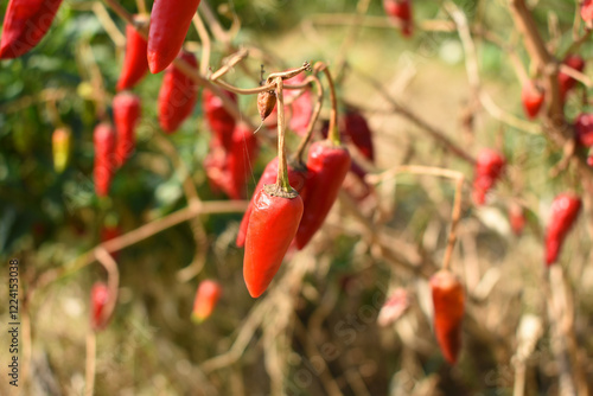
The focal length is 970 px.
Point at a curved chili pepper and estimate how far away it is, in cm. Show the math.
Position in the image: (269, 236)
Edge pixels: (253, 297), (279, 187)
Span in the image = √((279 − 253)² + (297 − 187)²) = 113 px
Physical span ≈ 4.4 cm
Distance = focal length × physical span / span in the image = 970 × 4.4 / 113 = 37.8 cm
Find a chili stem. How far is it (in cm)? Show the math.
Position in the image: (281, 139)
Edge pixels: (279, 77), (285, 191)
Span in the image = √((285 − 279)² + (191 − 77)²) = 114 px
Physical span ≈ 4.4 cm
Distance = focal length × physical span / span in the image = 970 × 4.4 / 114 = 37.4 cm
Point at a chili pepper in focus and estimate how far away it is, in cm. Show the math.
Position in the image: (321, 186)
Edge pixels: (301, 248), (333, 144)
Span in the image = √((333 − 301)² + (248 − 144)²) = 109 px
Physical span ≈ 4.8 cm
Distance = focal length × physical span / span in the image = 970 × 4.8 / 109 = 42.7 cm
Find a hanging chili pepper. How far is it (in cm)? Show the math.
Position in the image: (447, 313)
Edge pixels: (444, 269), (451, 363)
Span in the image = √((451 − 444)² + (363 − 269)²) = 94 px
Physical span ≈ 4.9 cm
Distance = focal length × physical span / span in the image = 970 × 4.9 / 94 = 50.6 cm
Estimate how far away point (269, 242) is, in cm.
38.2
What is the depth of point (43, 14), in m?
0.404
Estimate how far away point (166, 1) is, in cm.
36.7
